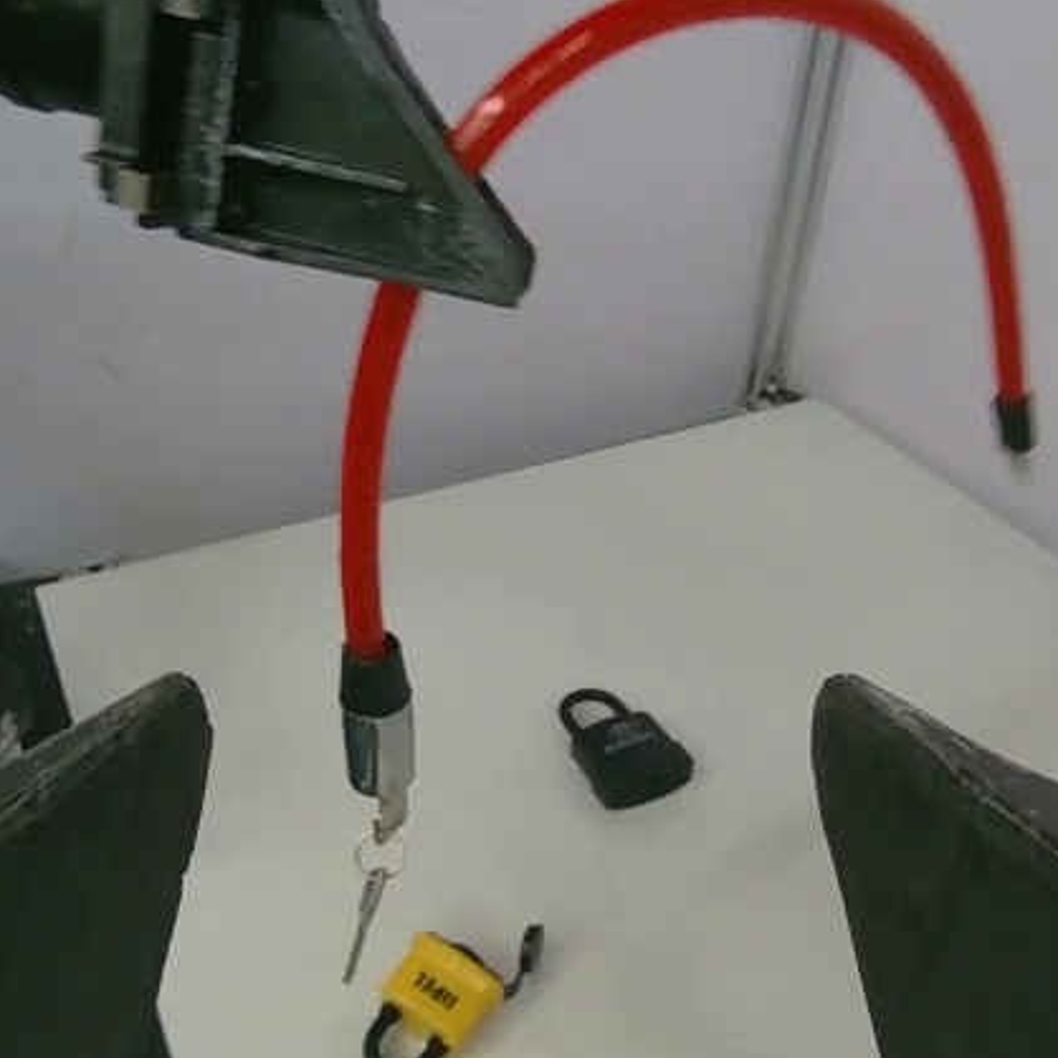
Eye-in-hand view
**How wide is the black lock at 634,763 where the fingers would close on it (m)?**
0.052

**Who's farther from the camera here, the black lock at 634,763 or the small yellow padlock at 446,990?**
black lock

